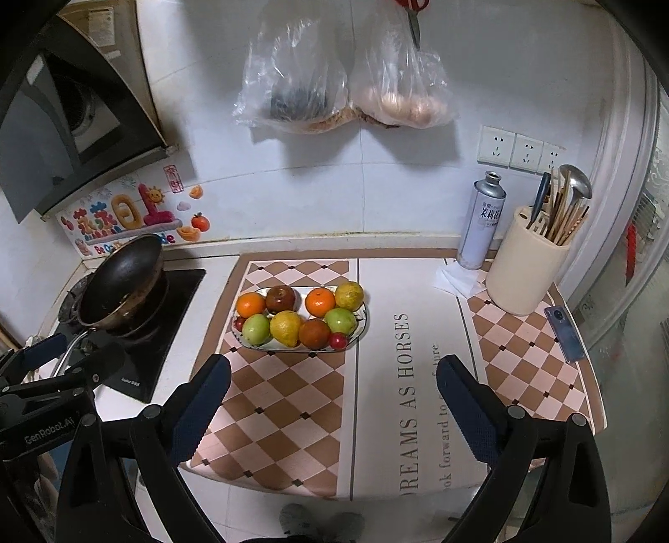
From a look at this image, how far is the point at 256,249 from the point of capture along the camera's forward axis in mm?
688

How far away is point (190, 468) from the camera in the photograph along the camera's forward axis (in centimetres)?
32.0

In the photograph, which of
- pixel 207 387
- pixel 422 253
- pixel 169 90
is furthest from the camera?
pixel 422 253

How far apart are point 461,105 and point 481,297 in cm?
42.4

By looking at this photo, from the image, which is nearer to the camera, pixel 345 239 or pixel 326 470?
pixel 326 470

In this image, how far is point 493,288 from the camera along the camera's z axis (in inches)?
19.74

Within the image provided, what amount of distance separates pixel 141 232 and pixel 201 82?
1.724ft

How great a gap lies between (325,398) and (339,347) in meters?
0.093

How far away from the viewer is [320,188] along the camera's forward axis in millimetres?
558

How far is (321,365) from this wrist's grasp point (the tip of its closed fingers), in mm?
347

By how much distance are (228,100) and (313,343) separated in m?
0.512

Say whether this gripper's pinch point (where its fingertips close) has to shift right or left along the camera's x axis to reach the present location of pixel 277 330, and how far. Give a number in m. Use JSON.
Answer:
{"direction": "left", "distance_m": 0.101}

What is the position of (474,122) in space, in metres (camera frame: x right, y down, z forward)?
(0.293, -0.335, 0.398)

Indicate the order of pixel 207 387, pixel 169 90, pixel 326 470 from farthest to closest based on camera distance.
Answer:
pixel 169 90, pixel 326 470, pixel 207 387

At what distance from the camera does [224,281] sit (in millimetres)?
632

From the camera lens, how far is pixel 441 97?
12.15 inches

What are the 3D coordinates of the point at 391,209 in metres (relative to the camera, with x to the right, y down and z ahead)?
(0.140, -0.177, 0.589)

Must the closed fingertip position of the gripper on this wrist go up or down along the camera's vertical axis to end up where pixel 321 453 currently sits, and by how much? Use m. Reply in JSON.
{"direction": "down", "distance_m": 0.231}

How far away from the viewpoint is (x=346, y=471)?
1.051ft

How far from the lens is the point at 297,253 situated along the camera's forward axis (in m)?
0.680

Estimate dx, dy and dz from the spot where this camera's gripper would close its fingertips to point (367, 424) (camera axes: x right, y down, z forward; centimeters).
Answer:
(5.5, 19.2, 24.3)

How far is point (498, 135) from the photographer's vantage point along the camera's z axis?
404 millimetres

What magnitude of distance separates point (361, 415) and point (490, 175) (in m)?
0.536

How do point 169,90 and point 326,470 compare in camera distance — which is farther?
point 169,90

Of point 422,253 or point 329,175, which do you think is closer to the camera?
point 329,175

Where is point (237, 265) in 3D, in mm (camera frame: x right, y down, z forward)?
(-260, -48, 669)

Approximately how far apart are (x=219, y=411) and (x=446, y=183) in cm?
66.8
